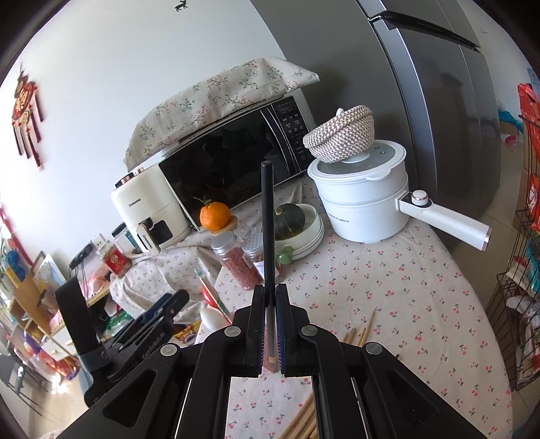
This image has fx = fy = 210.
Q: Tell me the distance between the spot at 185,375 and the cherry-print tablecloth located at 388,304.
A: 35.9 cm
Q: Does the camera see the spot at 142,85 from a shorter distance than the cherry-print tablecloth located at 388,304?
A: no
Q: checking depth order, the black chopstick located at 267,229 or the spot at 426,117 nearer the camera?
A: the black chopstick located at 267,229
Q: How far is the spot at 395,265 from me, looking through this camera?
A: 37.1 cm
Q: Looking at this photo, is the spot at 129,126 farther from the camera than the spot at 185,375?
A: yes
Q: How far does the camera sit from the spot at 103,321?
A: 77.4 cm
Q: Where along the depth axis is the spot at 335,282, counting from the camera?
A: 41.4 cm
